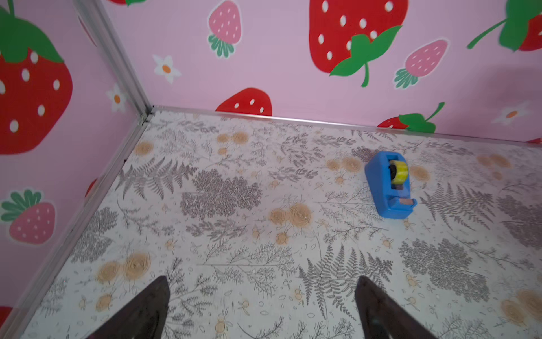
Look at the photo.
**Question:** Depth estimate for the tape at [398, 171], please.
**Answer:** 33.2 cm.

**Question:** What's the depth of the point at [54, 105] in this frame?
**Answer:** 33.8 cm.

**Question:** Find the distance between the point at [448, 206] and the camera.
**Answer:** 36.0 cm.

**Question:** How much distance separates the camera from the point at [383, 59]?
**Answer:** 37.2 cm.

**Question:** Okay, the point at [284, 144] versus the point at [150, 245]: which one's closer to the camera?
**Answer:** The point at [150, 245].

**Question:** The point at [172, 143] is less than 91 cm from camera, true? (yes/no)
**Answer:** Yes.

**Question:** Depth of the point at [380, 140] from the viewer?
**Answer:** 45.2 cm.

